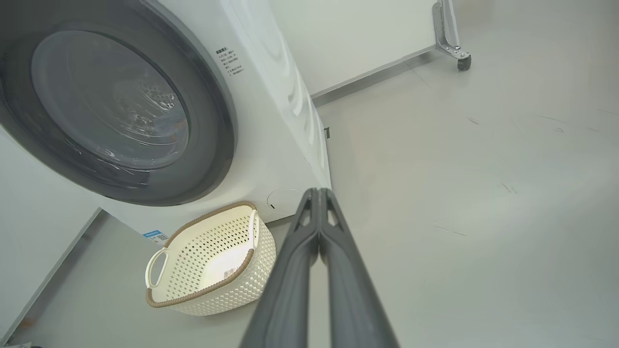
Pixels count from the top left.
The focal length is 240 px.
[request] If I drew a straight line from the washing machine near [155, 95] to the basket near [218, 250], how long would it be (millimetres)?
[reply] 460 millimetres.
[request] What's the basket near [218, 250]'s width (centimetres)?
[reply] 31.8 centimetres.
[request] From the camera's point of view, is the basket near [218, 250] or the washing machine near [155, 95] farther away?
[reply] The basket.
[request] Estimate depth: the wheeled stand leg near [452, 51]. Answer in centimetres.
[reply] 94.7 centimetres.
